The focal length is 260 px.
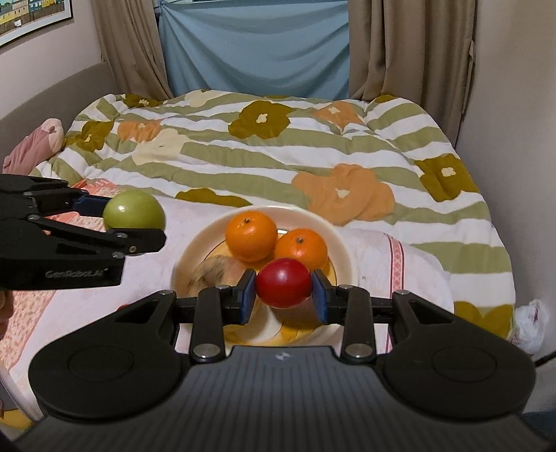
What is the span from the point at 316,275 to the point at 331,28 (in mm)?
1417

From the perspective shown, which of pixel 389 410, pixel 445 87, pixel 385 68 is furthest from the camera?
pixel 445 87

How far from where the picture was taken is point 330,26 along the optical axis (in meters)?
1.079

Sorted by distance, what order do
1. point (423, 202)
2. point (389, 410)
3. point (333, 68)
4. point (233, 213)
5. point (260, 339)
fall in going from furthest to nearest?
point (333, 68), point (423, 202), point (233, 213), point (260, 339), point (389, 410)

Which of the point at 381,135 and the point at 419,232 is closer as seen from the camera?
the point at 419,232

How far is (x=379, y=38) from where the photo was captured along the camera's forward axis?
0.846 metres

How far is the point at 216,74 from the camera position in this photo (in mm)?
1388

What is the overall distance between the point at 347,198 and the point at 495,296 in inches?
17.47

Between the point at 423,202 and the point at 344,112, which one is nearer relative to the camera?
the point at 423,202

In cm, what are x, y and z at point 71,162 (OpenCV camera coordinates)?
(-88.9, -22.5, 81.0)

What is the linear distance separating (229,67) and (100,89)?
0.849 m

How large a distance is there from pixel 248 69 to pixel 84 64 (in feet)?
3.592

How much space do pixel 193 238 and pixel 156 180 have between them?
60.6 cm

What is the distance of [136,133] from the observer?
3.194 ft

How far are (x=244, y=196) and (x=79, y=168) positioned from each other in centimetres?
77.3

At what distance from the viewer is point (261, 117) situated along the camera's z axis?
3.079ft

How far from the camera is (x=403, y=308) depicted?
0.079 m

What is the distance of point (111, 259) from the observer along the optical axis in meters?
0.114

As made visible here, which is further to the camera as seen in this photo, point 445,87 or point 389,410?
point 445,87

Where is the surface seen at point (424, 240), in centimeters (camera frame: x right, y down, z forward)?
(32.5, 5.6, 52.5)

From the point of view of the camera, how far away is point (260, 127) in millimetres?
906

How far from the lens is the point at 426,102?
3.517ft

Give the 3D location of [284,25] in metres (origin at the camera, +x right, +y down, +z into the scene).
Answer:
(0.016, -1.025, 1.124)
